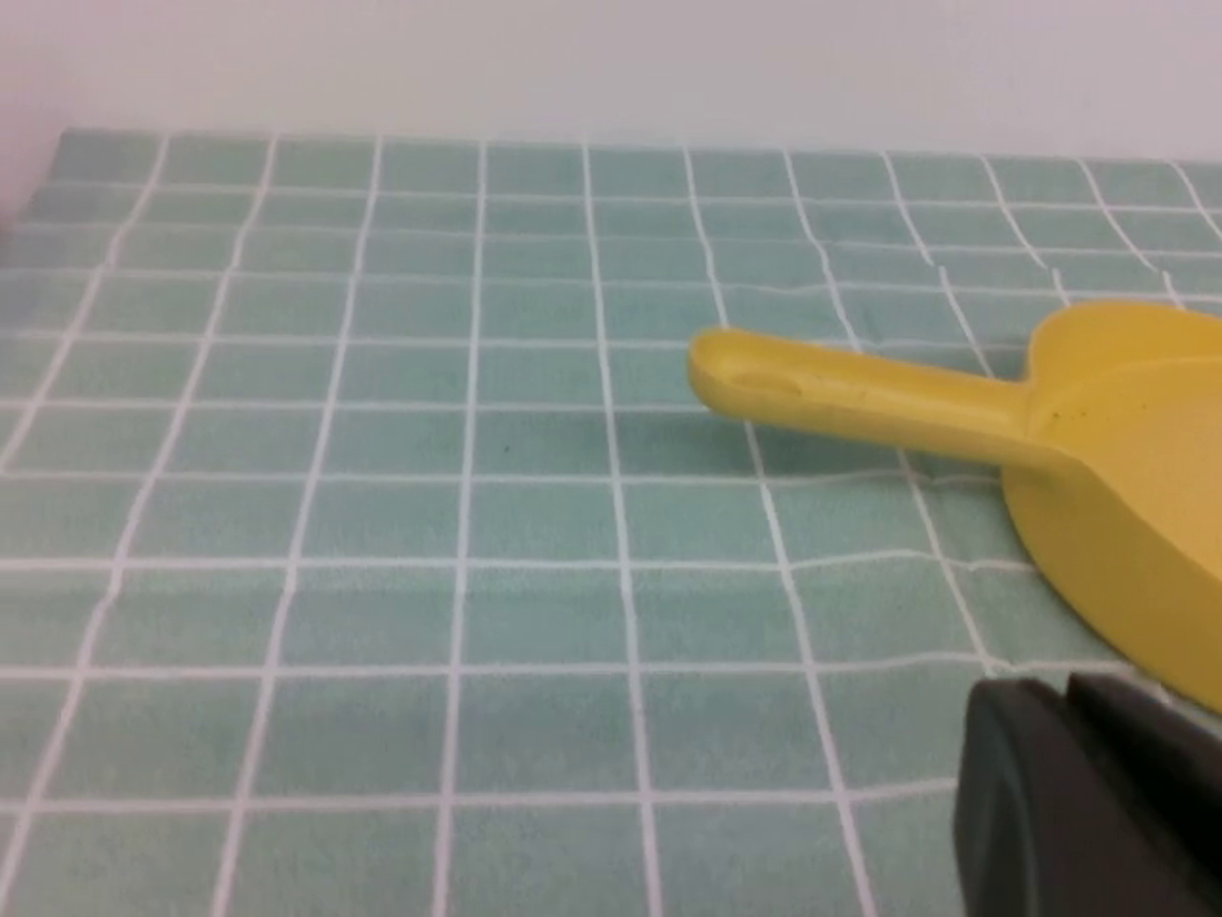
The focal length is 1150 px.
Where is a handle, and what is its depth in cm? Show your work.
Position in the image: (753, 377)
Edge pixels: (688, 364), (1022, 428)
Apparent size = sqrt((1022 - 688)^2 + (428 - 364)^2) = 340 px
Real size ≈ 10.7 cm
Depth = focal length * real size / apparent size = 1150 * 10.7 / 340 = 36.2 cm
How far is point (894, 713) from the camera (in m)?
0.34
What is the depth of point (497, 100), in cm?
61.4
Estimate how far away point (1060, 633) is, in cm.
36.8
